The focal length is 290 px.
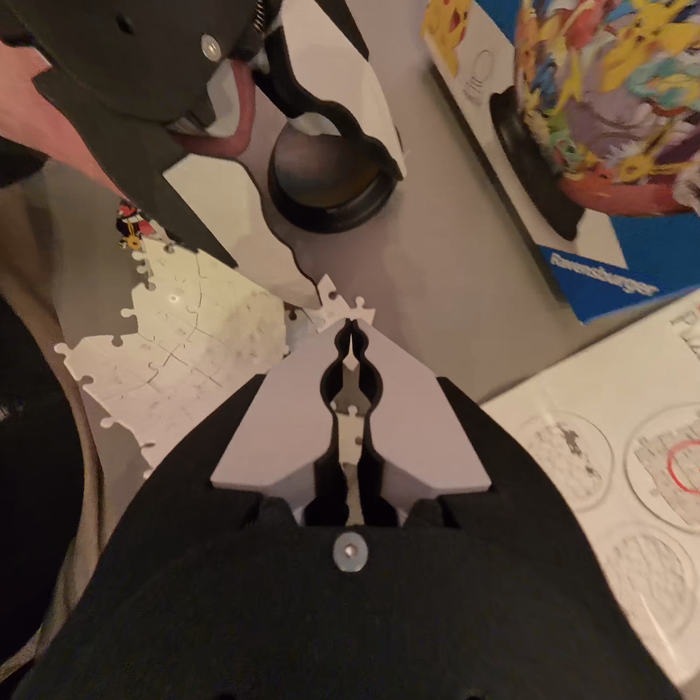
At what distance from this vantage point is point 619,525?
5.91 inches

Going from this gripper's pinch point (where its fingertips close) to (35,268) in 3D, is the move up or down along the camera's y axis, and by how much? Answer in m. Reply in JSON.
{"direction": "up", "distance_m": 0.057}

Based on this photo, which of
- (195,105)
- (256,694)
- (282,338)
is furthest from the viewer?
(282,338)

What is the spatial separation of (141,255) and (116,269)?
4.2 centimetres

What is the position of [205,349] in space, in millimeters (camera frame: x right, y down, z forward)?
(-93, 0, 189)

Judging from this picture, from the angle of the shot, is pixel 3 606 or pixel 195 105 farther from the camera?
pixel 3 606

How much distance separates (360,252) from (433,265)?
4.7cm

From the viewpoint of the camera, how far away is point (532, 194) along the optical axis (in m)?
0.145

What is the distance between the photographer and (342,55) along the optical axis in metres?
0.122

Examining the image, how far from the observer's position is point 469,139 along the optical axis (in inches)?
7.01

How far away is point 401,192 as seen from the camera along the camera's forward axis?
185 mm

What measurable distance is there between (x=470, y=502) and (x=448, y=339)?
4.91 inches

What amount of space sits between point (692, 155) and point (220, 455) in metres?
0.161

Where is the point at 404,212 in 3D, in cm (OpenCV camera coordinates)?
(3.4, -8.6, 18.4)

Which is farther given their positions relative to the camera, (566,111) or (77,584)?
(77,584)

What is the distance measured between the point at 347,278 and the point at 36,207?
27.9 cm

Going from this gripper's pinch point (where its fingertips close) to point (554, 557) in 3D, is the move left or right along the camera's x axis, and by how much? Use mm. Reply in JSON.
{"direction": "right", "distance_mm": 36}

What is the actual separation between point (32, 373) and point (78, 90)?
0.262 m

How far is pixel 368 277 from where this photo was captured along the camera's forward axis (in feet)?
0.613

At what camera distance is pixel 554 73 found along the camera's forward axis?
0.116 metres

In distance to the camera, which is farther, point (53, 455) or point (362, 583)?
point (53, 455)

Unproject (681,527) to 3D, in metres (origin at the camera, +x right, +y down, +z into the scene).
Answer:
(0.164, 0.088, 0.145)

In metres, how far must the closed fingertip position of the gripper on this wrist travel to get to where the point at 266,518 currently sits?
0.108

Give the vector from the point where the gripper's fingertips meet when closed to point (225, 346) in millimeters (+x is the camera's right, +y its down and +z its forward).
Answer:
(-81, 12, 37)

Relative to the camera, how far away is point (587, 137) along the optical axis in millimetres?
114

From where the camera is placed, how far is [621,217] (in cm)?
11.4

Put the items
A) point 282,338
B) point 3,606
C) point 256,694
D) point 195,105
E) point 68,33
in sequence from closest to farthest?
point 256,694 → point 68,33 → point 195,105 → point 282,338 → point 3,606
